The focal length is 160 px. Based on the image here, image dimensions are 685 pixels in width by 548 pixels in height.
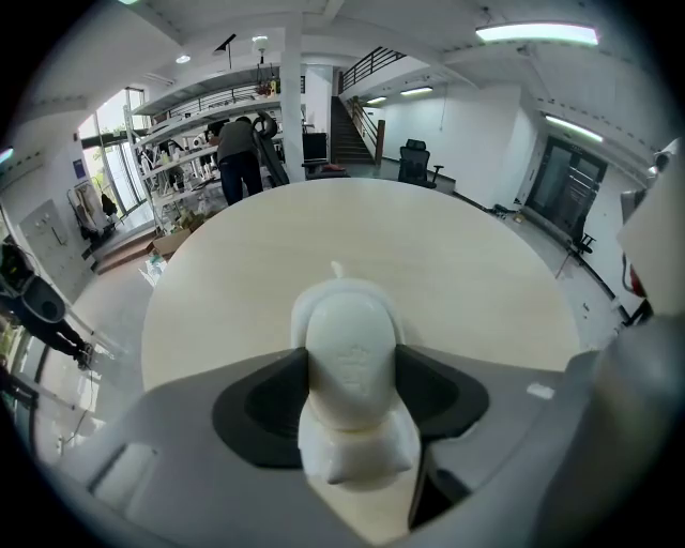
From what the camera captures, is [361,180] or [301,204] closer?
[301,204]

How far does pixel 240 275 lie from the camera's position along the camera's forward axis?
0.225 meters

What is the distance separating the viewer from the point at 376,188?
0.578m

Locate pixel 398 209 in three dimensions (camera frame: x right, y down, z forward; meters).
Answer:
(0.148, -0.179, 0.430)

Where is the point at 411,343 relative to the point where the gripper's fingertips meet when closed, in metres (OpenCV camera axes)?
(0.062, 0.023, 0.048)

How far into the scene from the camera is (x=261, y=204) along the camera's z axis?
1.457ft

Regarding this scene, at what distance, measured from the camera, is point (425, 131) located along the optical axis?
343.3 cm

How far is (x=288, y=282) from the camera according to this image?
0.719ft

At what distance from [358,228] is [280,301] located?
22.0 cm

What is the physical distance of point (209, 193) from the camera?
1.645 meters

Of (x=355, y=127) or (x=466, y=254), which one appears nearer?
(x=466, y=254)

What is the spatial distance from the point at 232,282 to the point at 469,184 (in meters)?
4.737

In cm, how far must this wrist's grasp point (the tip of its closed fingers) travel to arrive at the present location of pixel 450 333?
12.7

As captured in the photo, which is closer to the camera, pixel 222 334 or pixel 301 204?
pixel 222 334

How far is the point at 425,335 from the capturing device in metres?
0.164

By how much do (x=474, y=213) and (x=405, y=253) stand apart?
17.46 inches

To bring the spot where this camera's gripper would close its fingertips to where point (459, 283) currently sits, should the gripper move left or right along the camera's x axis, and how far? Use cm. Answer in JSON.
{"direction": "right", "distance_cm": 17.0}

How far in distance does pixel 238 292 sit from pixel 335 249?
168 millimetres

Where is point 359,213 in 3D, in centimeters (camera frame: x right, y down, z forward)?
(3.2, -14.9, 39.6)

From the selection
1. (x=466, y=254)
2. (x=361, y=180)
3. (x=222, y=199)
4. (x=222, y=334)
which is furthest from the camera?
(x=222, y=199)

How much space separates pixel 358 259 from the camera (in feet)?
0.855

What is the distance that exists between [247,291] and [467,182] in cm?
474.7

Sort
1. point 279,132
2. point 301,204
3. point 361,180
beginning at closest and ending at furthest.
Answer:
point 301,204 < point 361,180 < point 279,132

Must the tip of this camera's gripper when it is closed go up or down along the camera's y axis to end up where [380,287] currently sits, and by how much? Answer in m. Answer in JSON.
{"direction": "up", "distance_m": 0.032}

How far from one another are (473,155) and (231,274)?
15.619 feet

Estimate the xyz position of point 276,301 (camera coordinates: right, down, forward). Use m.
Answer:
(-0.089, 0.037, 0.194)

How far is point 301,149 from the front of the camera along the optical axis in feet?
6.309
